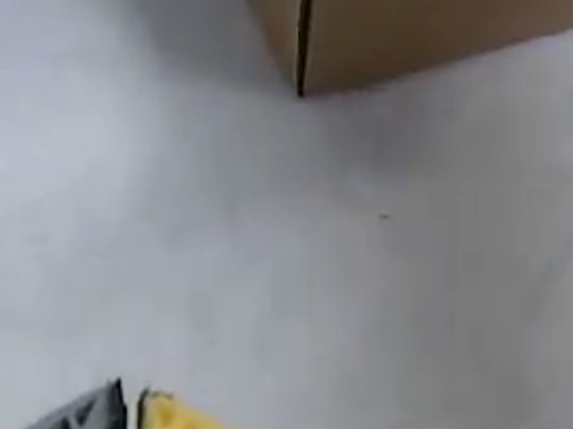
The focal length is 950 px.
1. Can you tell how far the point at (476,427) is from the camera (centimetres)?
19.3 centimetres
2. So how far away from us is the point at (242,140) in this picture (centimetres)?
23.1 centimetres
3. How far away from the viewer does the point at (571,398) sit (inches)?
7.8 inches
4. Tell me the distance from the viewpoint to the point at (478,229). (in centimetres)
22.0 centimetres
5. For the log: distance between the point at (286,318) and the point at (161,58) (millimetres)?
81 millimetres
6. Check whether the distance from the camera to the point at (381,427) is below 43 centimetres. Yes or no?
Yes
